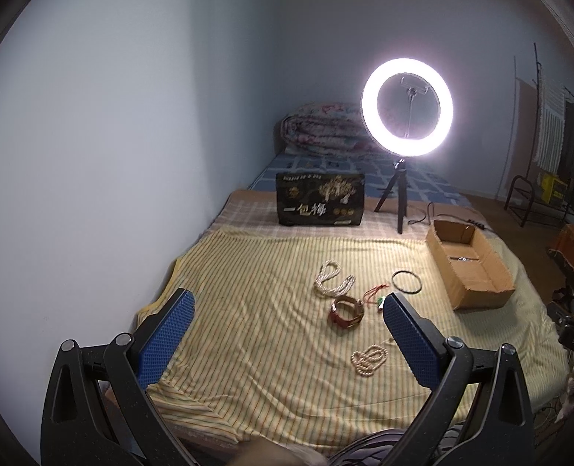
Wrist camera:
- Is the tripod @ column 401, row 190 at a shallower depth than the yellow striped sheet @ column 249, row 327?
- No.
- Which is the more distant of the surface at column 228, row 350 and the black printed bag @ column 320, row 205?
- The black printed bag @ column 320, row 205.
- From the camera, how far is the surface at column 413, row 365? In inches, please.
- About 2.8 inches.
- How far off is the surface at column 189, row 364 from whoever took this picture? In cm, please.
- About 29.4 centimetres.
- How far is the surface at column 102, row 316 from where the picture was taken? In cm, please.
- About 26.5 centimetres.
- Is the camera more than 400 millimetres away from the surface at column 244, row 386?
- No.
